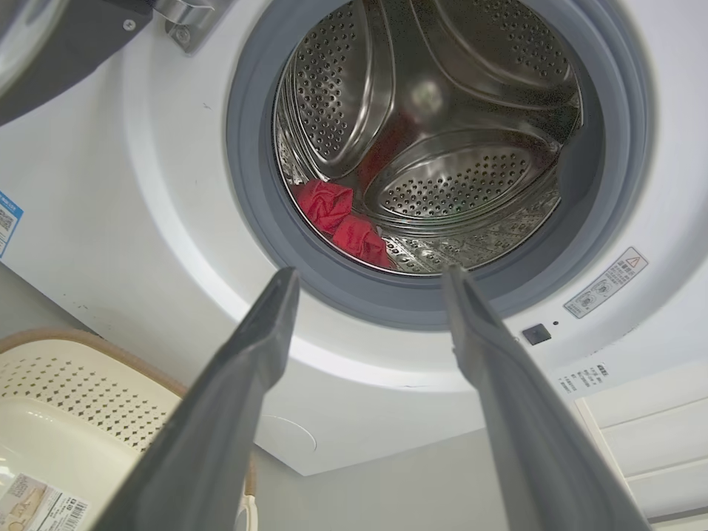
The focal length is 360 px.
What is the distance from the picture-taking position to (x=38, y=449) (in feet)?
1.39

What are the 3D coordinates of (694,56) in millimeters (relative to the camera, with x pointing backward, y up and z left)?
(-216, 140, -227)

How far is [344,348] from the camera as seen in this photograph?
0.44 metres

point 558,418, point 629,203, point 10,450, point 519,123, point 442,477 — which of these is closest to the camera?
point 558,418

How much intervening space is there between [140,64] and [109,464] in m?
0.46

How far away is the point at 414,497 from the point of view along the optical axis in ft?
2.72

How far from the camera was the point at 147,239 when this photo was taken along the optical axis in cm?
38.2

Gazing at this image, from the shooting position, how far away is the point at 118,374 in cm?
40.9

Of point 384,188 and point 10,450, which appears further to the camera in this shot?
point 384,188

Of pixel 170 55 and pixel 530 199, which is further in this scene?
pixel 530 199

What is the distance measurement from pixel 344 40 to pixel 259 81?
387 mm

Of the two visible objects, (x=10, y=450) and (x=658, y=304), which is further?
(x=10, y=450)

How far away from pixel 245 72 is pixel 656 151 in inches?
12.70

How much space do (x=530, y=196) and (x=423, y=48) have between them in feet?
1.09

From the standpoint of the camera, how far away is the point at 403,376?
0.44 m

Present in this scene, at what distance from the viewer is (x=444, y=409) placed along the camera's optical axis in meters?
0.44

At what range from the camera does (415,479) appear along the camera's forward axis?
2.818ft

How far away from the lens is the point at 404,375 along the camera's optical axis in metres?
0.44

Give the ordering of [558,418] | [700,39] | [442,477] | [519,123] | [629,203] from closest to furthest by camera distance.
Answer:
[558,418] → [700,39] → [629,203] → [519,123] → [442,477]

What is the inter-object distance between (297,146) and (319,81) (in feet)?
0.41

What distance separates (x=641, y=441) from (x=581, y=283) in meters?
1.93

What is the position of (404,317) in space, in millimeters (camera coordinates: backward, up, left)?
(-396, -57, -54)

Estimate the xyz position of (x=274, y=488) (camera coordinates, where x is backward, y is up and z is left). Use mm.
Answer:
(-605, -362, 128)
